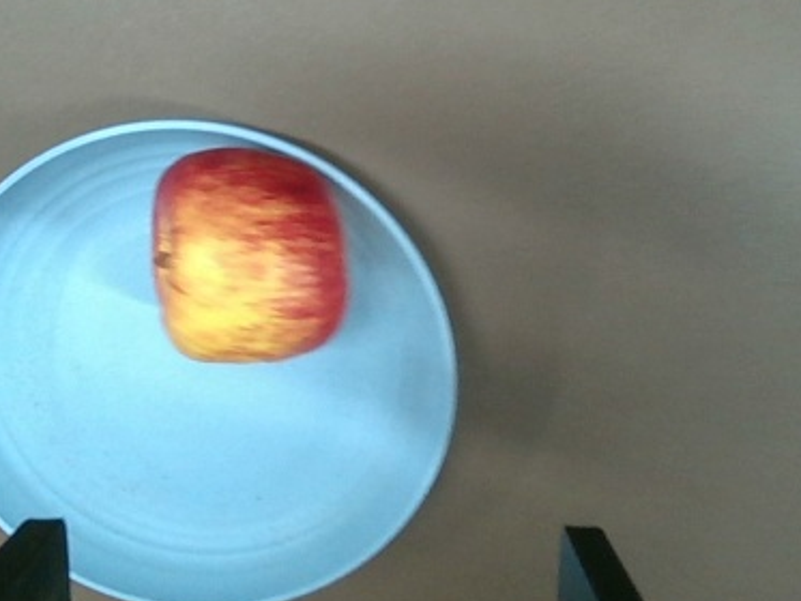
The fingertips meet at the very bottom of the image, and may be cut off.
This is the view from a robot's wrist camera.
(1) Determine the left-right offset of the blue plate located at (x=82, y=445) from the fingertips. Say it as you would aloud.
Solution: left eleven centimetres
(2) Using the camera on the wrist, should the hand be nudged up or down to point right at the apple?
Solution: up
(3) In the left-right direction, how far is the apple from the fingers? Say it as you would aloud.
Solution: left three centimetres
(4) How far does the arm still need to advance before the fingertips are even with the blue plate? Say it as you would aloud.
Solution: eighteen centimetres
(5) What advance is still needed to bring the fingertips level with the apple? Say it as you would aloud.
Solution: ten centimetres
